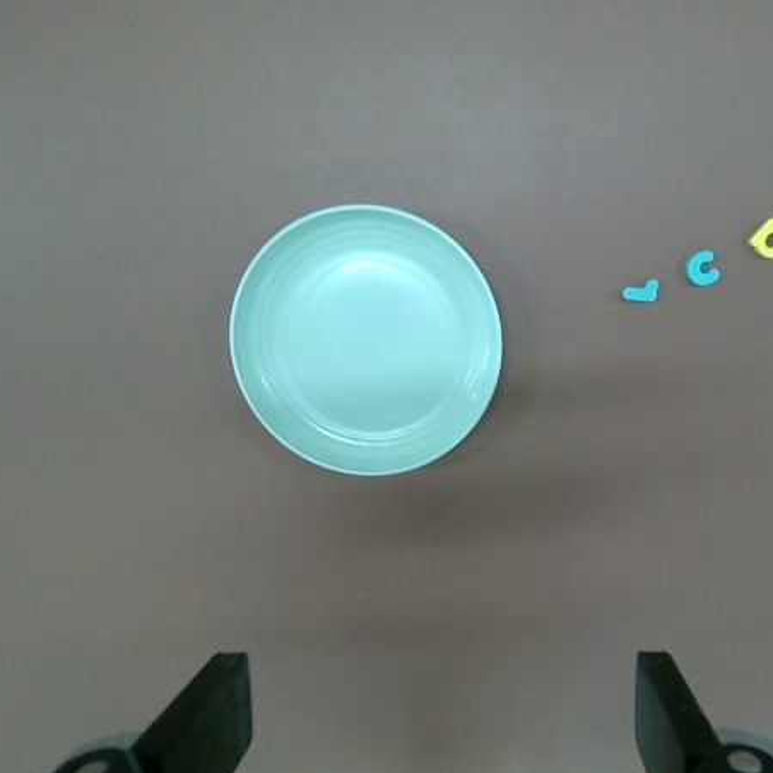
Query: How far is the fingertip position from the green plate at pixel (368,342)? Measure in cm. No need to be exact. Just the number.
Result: 37
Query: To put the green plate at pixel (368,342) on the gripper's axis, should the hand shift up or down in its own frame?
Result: up
